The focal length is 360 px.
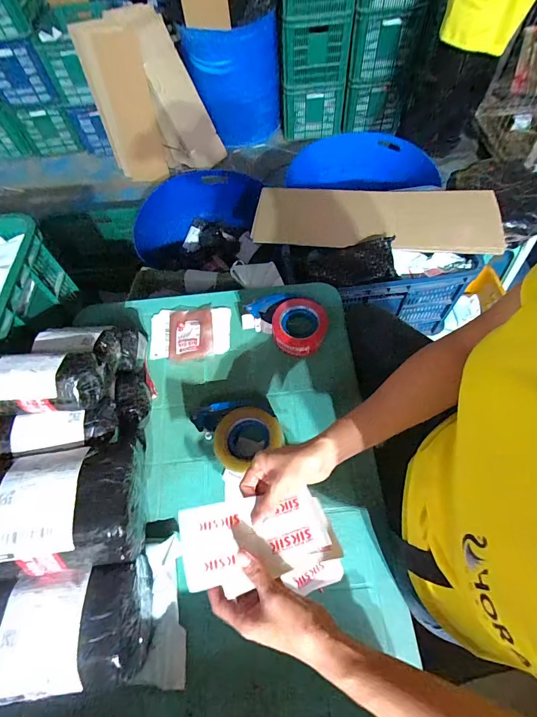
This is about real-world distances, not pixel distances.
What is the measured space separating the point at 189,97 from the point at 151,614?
6.411ft

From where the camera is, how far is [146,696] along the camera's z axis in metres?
0.500

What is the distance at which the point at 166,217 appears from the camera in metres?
1.502

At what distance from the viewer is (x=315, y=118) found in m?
2.098

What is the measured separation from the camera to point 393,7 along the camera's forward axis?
72.07 inches

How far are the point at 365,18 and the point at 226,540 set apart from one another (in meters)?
2.485

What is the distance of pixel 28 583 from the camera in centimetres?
46.9

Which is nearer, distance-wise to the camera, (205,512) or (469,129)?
(205,512)

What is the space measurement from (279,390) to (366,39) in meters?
2.195

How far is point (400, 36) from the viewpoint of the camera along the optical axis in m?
1.904

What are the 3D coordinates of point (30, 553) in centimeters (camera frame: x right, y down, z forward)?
(-29.1, 23.9, 43.6)

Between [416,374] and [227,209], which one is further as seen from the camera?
[227,209]

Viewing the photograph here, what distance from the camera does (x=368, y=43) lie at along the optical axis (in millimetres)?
1909

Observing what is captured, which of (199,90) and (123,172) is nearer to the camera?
(199,90)

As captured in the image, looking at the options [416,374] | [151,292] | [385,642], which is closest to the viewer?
[416,374]

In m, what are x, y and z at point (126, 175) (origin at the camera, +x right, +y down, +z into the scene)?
(-0.764, -0.987, 1.922)

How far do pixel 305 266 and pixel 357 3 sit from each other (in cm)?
188.0

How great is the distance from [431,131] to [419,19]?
575 mm

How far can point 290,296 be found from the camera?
29.08 inches

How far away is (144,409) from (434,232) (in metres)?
1.011

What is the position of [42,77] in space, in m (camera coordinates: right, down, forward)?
(-1.023, -1.270, 1.612)

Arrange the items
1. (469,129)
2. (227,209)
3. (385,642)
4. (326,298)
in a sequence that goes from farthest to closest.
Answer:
(469,129), (227,209), (326,298), (385,642)

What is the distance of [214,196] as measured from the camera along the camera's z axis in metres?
1.463
